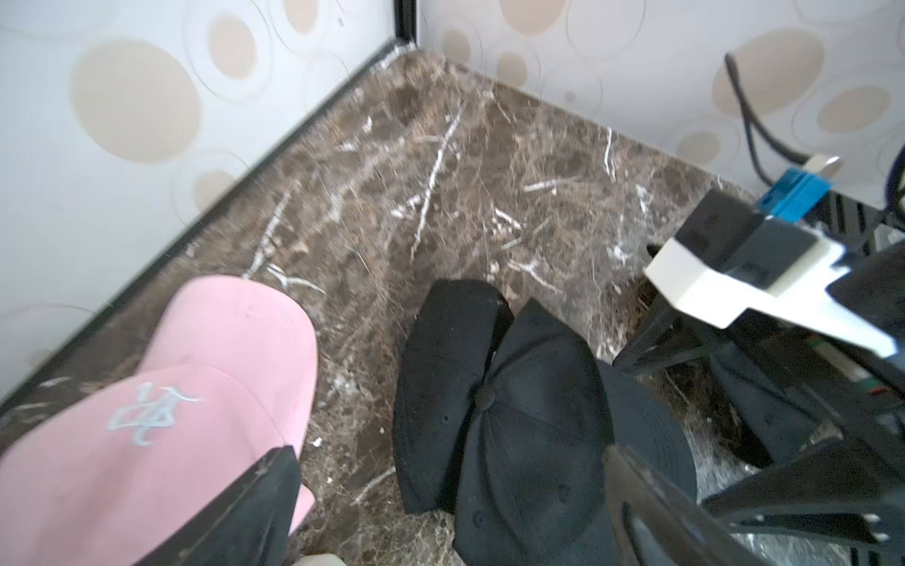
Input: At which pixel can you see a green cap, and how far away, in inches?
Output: not visible
